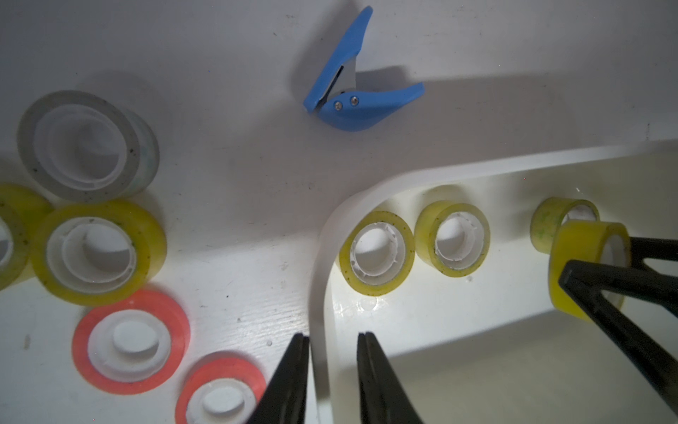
<question>Which has more distance from the camera: the spot at pixel <462, 335> or the spot at pixel <180, 187>?
1: the spot at pixel <180, 187> 2: the spot at pixel <462, 335></question>
<answer>2</answer>
<question>Is the blue cutter near <351, 91> nearer to the camera than the spot at pixel <373, 57>, or the other way round?
1: the spot at pixel <373, 57> 2: the blue cutter near <351, 91></question>
<answer>2</answer>
<question>How much distance separates the camera from the spot at pixel <262, 314>?
1: 15.0 centimeters 2: 24.5 centimeters</question>
<answer>1</answer>
